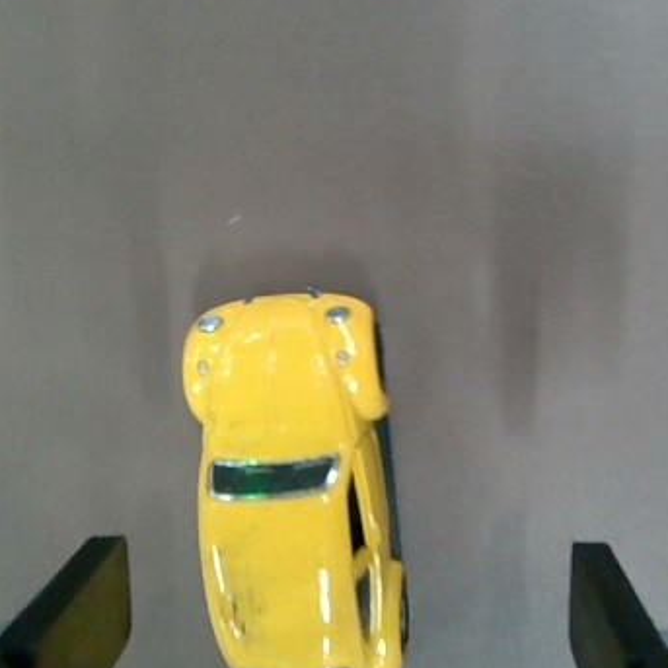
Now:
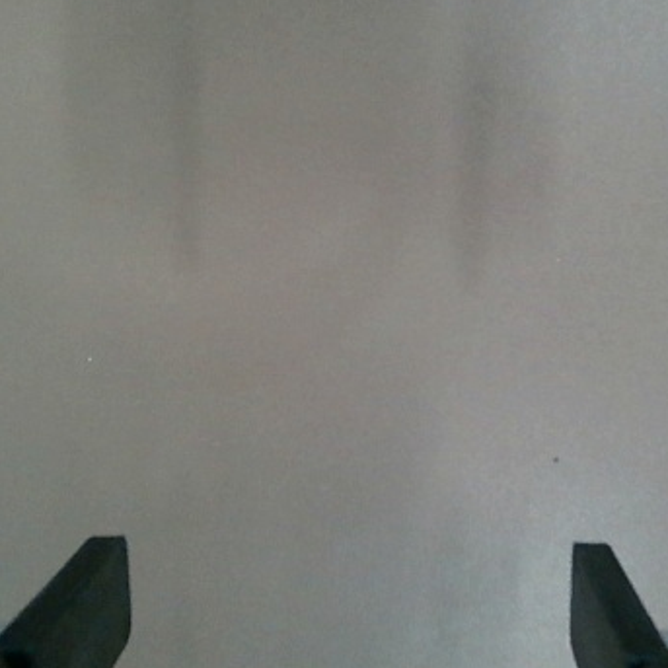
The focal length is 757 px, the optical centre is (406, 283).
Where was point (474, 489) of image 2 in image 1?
out of view
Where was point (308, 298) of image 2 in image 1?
[476, 633]
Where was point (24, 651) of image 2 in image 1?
on the gripper
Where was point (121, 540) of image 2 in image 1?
on the gripper
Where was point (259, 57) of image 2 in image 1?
[411, 335]
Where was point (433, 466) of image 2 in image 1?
out of view
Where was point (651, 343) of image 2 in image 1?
out of view
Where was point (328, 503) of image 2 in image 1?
out of view
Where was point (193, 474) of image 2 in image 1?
out of view
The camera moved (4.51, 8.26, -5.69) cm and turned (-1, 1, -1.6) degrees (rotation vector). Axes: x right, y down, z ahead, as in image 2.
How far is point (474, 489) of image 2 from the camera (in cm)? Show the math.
Match in image 1: out of view, so can't triangulate
Depth by eye ~ 25.9 cm
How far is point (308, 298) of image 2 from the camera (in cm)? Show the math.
Match in image 1: (476, 633)
Lens distortion: small
Corrected for the turn = (476, 633) rotated by (1, -1, 1.6) degrees = (453, 618)
Parallax in y = 618 - 298 = 320 px
Pixels from centre = 618 - 283 = 335 px
Depth = (focal length * move down - pixels from centre * move ahead) / parallax = (757 * 8.26 - 335 * (-5.69)) / 320 = (6252.82 - (-1906.15)) / 320 = 8158.97 / 320 = 25.5 cm
